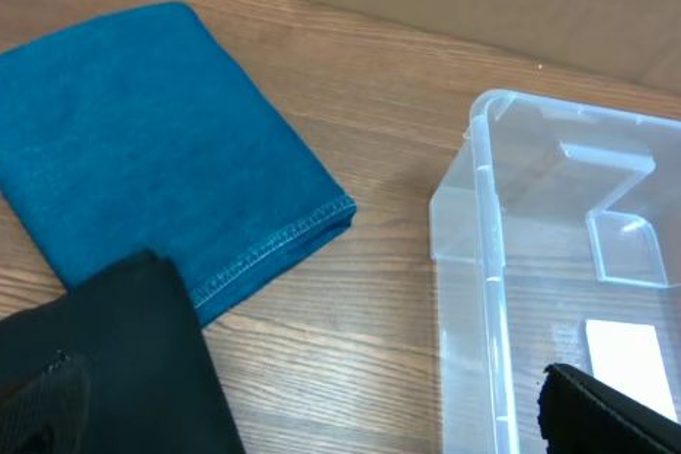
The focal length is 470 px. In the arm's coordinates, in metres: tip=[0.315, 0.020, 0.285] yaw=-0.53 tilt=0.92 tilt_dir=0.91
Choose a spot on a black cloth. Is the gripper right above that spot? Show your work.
Black cloth: at (159, 431)
Spot straight below the gripper: (242, 425)
Error right in the picture ≈ -0.053 m
Error up in the picture ≈ -0.007 m
Picture right, in the arm's axes = (cos(yaw), sin(yaw)) = (cos(-0.53), sin(-0.53)) = (0.863, -0.506)
Picture up, in the arm's axes = (-sin(yaw), cos(yaw)) = (0.506, 0.863)
Move = error right * picture right + error up * picture up = -0.053 * (0.863, -0.506) + (-0.007) * (0.506, 0.863) = (-0.049, 0.021) m
New position = tip + move = (0.315, 0.020) + (-0.049, 0.021) = (0.266, 0.041) m
Distance to move = sqrt((-0.049)^2 + 0.021^2) = 0.053 m
Lined up (within 0.02 m)? 0.053 >= 0.02, so no
